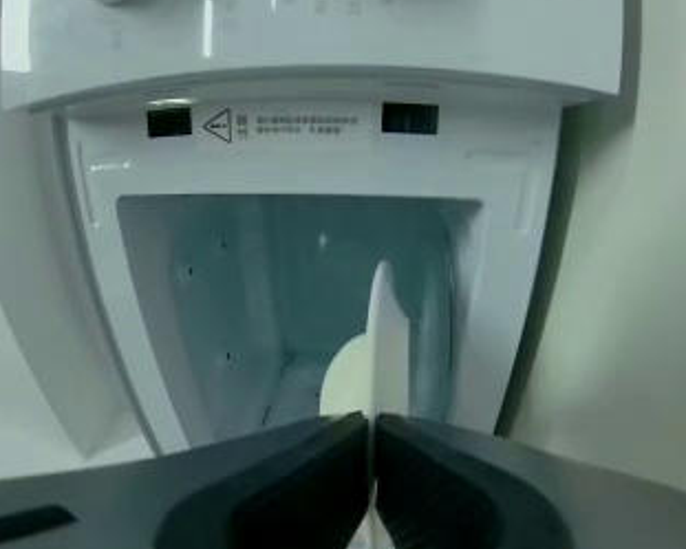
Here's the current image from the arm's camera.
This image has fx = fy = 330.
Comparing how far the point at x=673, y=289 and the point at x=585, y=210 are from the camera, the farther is the point at x=585, y=210.
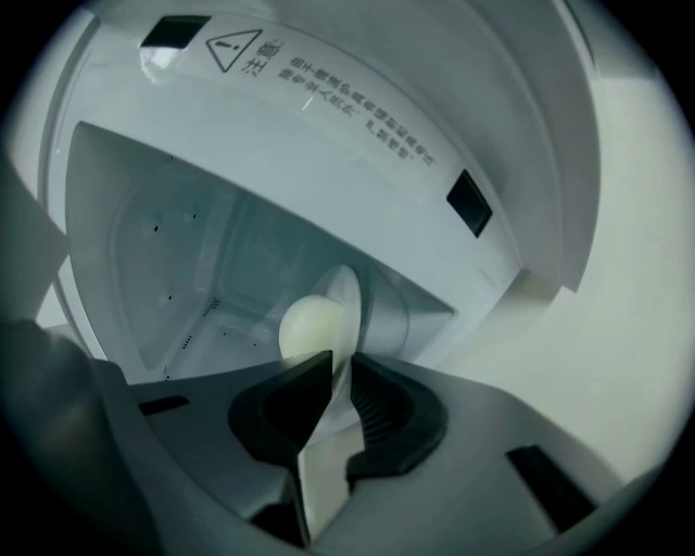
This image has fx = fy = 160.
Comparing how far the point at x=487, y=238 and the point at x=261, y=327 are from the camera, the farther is the point at x=261, y=327.
